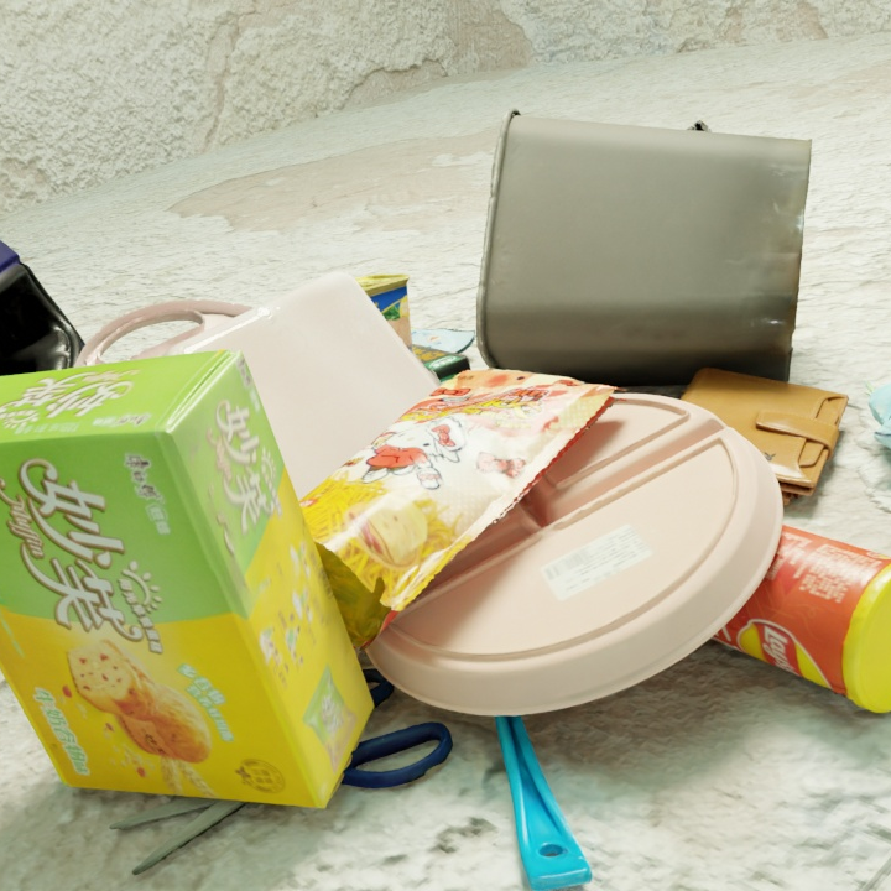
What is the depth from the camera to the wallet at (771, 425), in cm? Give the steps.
Opposite edges: (680, 398), (839, 436)
Real span across the line of sight ≈ 10.9 cm
Span in the image = √((839 − 680)² + (436 − 398)²) = 163 px
Focal length ≈ 1140 px
Distance = focal length × real span / span in the image = 1140 × 10.9 / 163 = 76.2 cm
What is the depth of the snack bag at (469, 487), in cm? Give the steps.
Opposite edges: (349, 636), (611, 386)
Real span across the line of sight ≈ 19.3 cm
Span in the image = √((611 − 349)² + (636 − 386)²) = 362 px
Distance = focal length × real span / span in the image = 1140 × 19.3 / 362 = 60.8 cm
